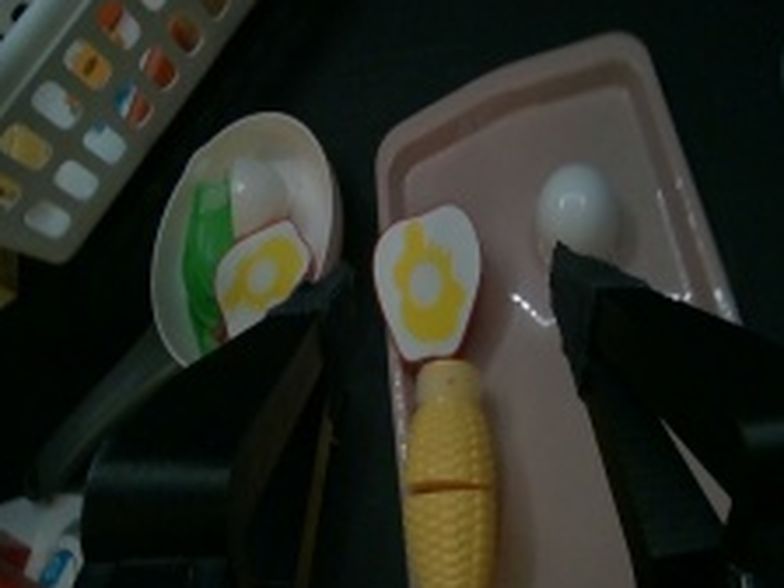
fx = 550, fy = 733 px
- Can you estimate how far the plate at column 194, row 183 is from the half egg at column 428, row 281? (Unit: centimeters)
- 16.2 centimeters.
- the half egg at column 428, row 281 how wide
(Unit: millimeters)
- 49 millimeters.
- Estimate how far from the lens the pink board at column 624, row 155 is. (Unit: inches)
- 10.5 inches.
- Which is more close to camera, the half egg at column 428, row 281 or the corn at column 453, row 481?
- The corn.
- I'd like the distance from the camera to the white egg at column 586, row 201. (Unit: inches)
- 9.5 inches.
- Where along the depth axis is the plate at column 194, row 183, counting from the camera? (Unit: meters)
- 0.333 meters.
